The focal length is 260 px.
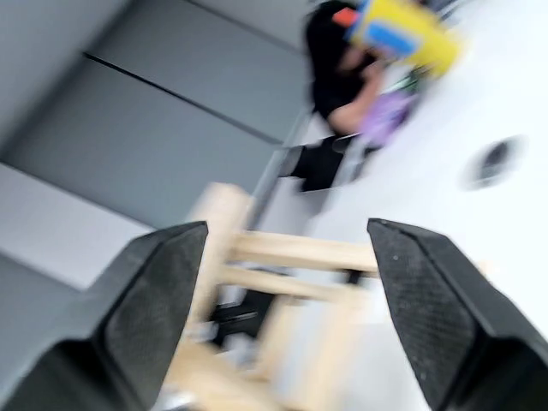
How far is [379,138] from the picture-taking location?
24.60 inches

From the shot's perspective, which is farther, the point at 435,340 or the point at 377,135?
the point at 377,135

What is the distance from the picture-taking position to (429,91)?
532mm

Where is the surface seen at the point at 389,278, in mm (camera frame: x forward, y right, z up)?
(87, 37, -20)

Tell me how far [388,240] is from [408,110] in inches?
24.77

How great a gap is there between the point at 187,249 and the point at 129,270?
24 millimetres

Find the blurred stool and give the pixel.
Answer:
[282,258]

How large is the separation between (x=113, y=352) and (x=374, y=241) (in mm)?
86

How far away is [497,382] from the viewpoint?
0.049m

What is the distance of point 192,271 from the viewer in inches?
3.48

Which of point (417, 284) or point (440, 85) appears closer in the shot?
point (417, 284)

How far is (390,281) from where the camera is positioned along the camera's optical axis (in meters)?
0.085

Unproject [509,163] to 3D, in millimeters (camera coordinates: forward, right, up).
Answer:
(252, 226, 53)

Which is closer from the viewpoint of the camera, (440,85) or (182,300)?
(182,300)

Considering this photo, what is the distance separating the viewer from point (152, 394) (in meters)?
0.068

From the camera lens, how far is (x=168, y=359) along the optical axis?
0.243ft

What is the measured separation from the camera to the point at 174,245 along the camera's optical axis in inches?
2.92

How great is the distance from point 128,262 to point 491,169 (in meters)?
0.339
